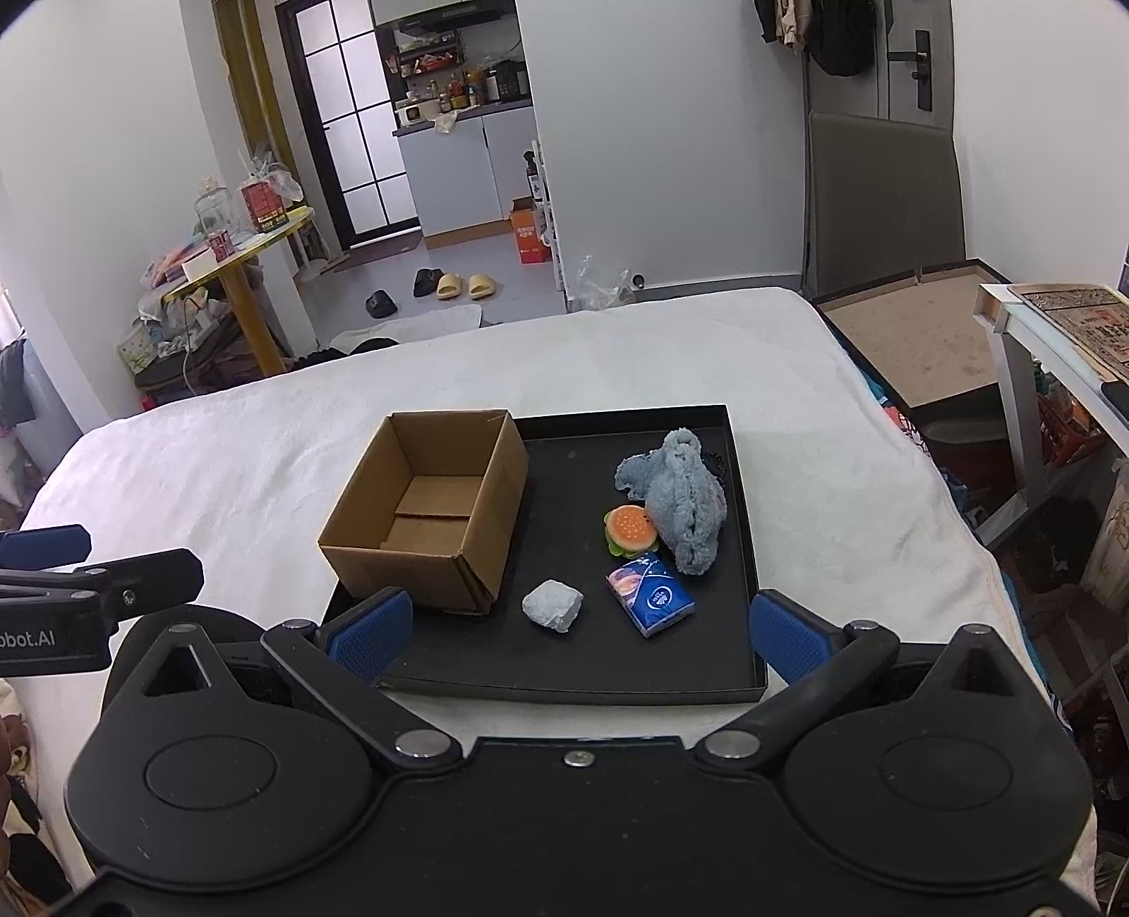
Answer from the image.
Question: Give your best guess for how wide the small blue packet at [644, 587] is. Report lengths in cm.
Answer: I'd say 5.3 cm.

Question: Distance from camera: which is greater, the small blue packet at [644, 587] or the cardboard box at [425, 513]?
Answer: The cardboard box is further.

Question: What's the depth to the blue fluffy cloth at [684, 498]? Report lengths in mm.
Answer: I'd estimate 465 mm.

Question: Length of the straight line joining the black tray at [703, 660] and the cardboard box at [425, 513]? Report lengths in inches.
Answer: About 13.6 in.

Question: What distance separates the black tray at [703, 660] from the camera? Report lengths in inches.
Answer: Its depth is about 16.7 in.

